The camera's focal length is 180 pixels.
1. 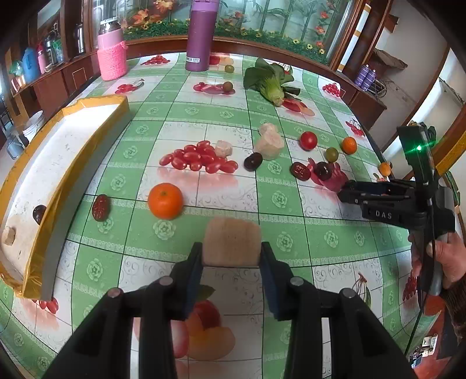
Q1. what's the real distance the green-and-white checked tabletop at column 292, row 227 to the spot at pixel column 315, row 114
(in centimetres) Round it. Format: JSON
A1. {"value_cm": 31}

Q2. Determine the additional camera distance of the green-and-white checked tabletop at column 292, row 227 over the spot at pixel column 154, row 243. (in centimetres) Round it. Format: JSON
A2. {"value_cm": 4}

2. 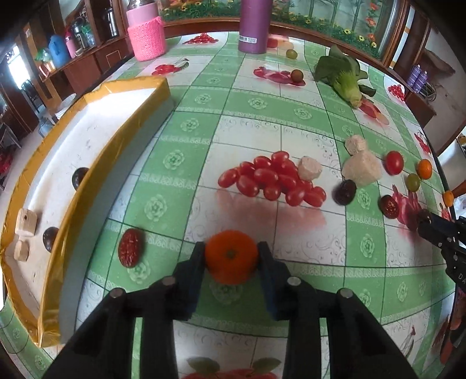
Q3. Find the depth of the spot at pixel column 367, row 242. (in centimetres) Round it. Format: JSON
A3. {"value_cm": 13}

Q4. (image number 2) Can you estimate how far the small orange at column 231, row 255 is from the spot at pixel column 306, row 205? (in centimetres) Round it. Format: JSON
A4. {"value_cm": 8}

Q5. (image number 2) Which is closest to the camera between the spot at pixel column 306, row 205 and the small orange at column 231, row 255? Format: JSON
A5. {"value": "small orange at column 231, row 255"}

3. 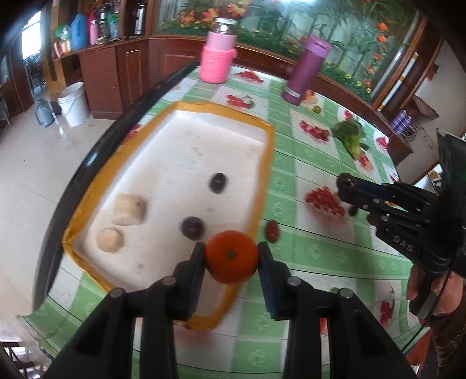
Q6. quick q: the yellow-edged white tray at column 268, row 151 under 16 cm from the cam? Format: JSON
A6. {"value": false}

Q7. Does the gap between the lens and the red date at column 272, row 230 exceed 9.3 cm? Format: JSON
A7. {"value": true}

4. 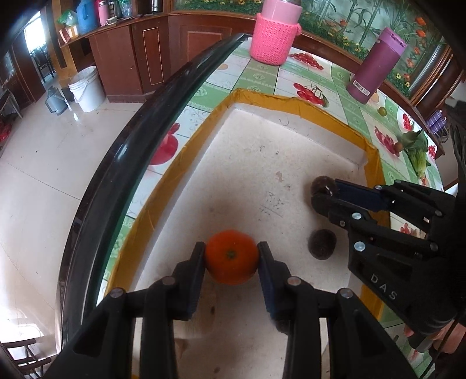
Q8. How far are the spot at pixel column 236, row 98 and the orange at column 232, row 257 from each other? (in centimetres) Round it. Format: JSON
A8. {"value_cm": 17}

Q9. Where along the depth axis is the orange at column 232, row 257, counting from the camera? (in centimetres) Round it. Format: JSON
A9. {"value_cm": 10}

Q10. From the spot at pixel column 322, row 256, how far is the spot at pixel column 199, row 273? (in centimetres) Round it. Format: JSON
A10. {"value_cm": 10}

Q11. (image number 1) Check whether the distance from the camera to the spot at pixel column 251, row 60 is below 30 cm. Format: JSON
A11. {"value": false}

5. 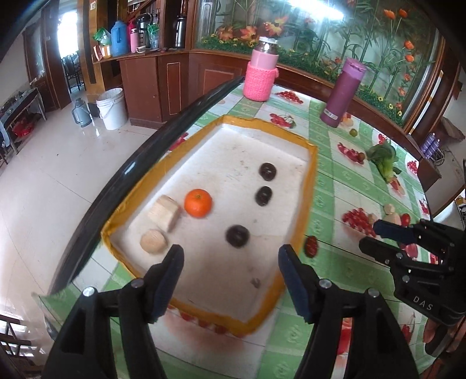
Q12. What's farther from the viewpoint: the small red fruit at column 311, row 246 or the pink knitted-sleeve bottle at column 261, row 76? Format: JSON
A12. {"value": "pink knitted-sleeve bottle"}

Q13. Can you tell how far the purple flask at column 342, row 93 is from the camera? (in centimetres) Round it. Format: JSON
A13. {"value_cm": 34}

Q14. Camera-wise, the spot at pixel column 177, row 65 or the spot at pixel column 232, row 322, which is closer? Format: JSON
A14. {"value": "spot at pixel column 232, row 322"}

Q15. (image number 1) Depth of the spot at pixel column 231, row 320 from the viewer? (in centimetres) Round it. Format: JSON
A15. {"value_cm": 13}

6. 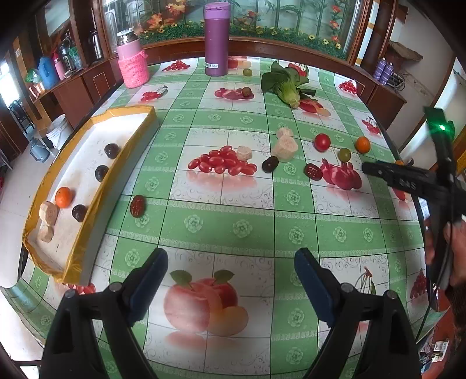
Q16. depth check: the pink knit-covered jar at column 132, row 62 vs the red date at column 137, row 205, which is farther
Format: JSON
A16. {"value": "pink knit-covered jar"}

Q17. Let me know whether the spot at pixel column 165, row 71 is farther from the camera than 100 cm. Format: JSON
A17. {"value": false}

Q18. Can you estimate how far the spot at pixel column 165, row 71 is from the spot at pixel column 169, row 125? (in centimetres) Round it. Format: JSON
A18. {"value_cm": 32}

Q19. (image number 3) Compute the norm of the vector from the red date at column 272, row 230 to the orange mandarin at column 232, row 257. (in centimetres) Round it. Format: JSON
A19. {"value_cm": 13}

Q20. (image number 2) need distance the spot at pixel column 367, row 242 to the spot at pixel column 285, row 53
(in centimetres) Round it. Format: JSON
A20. {"value_cm": 42}

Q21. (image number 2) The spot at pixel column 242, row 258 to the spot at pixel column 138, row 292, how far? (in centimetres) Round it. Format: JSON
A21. {"value_cm": 6}

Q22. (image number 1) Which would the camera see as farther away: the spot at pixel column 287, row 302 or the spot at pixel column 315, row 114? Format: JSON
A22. {"value": "spot at pixel column 315, row 114"}

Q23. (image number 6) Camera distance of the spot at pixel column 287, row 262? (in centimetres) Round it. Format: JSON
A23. {"value_cm": 19}

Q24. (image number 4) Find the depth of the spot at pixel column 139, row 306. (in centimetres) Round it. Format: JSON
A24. {"value_cm": 6}

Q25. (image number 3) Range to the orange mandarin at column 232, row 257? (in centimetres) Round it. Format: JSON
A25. {"value_cm": 10}

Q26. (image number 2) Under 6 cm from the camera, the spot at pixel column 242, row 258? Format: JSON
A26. {"value": false}

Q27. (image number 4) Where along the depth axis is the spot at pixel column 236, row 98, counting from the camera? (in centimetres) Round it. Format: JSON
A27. {"value_cm": 18}

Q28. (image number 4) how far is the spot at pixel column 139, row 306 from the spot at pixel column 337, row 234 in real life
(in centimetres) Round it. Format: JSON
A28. {"value_cm": 17}

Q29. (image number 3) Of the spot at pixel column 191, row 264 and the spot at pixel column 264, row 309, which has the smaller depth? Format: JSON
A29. {"value": "spot at pixel column 191, row 264"}

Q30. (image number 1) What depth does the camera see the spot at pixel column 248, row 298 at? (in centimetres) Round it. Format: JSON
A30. {"value_cm": 15}

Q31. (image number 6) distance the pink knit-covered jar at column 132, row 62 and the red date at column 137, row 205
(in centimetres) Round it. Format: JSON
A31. {"value_cm": 41}

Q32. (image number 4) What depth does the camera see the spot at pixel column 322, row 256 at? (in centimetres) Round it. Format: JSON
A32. {"value_cm": 13}

